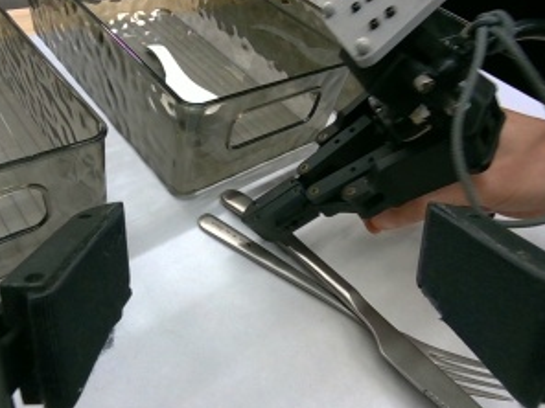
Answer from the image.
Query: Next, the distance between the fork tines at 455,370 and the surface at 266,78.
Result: 0.276 m
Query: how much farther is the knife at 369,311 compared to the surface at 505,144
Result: 0.032 m
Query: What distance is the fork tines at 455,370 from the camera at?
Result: 0.235 m
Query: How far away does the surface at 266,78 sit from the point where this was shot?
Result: 0.373 m
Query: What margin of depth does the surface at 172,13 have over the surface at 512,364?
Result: 0.364 m
